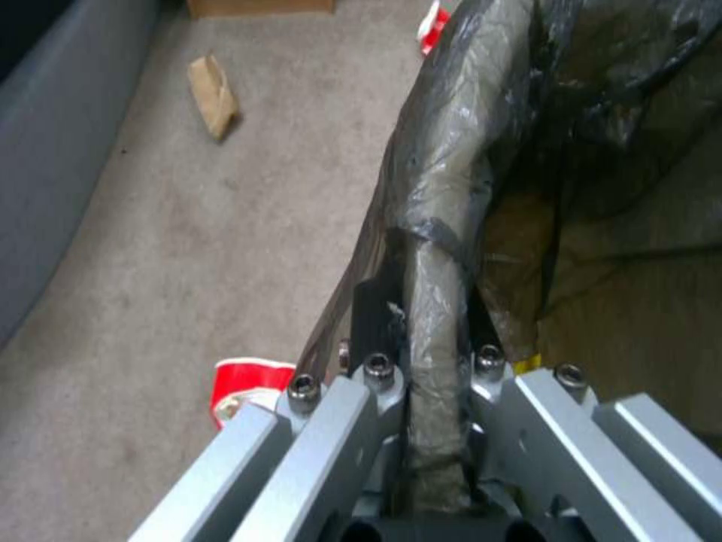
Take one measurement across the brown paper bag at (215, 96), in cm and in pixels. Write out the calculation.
Actual size ≈ 8.0 cm
Edge pixels: (197, 104), (230, 90)
Apparent size = √((230 - 197)² + (104 - 90)²) = 36 px
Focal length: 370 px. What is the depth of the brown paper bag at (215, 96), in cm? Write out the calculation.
Distance from the camera = focal length · actual size / apparent size = 370 · 8.0 / 36 = 82.2 cm
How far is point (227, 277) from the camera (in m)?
0.61
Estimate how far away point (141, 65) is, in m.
0.90
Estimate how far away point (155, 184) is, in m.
0.72
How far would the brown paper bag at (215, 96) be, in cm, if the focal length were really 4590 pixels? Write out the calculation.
Distance from the camera = focal length · actual size / apparent size = 4590 · 8.0 / 36 = 1020.0 cm
